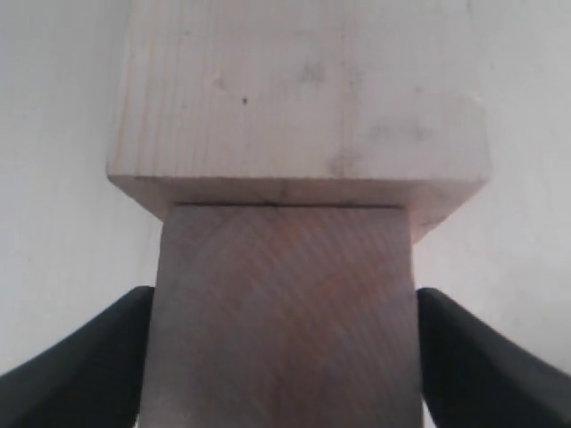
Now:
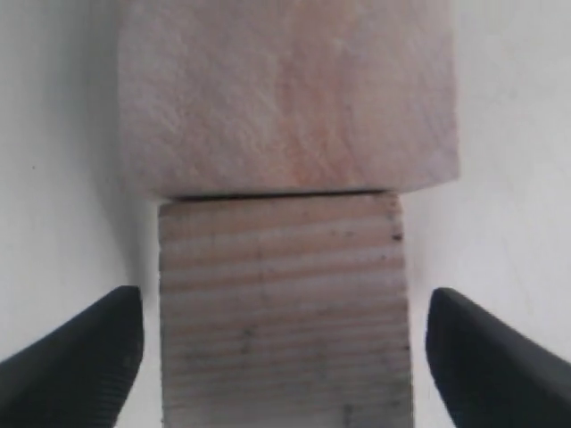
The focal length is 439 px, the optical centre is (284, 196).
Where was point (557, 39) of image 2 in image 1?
[565, 253]
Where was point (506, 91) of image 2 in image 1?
[515, 299]
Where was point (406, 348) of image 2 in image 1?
moved
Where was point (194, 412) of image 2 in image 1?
out of view
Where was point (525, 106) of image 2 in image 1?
[535, 316]
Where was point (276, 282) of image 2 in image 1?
out of view
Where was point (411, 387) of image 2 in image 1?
out of view
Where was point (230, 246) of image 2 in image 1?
out of view
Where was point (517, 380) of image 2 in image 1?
on the gripper
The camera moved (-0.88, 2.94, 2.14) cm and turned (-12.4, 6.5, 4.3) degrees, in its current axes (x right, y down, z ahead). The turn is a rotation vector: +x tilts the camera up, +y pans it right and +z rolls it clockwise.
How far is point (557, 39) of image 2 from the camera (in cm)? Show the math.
Match in image 1: (565, 253)
Lens distortion: small
With the camera's turn undone = (565, 253) rotated by (12.4, -6.5, -4.3) degrees = (499, 139)
Disparity in y = 139 - 39 = 100 px
Pixels from centre = 139 - 196 = -57 px
Depth = (focal length * move down - pixels from centre * move ahead) / disparity = (439 * 2.94 - (-57) * 2.14) / 100 = (1290.66 - (-121.98)) / 100 = 1412.64 / 100 = 14.1 cm
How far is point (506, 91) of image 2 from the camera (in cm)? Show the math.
Match in image 1: (515, 299)
Lens distortion: small
With the camera's turn undone = (515, 299) rotated by (12.4, -6.5, -4.3) degrees = (454, 185)
Disparity in y = 185 - 91 = 94 px
Pixels from centre = 185 - 196 = -11 px
Depth = (focal length * move down - pixels from centre * move ahead) / disparity = (439 * 2.94 - (-11) * 2.14) / 94 = (1290.66 - (-23.54)) / 94 = 1314.2 / 94 = 14.0 cm
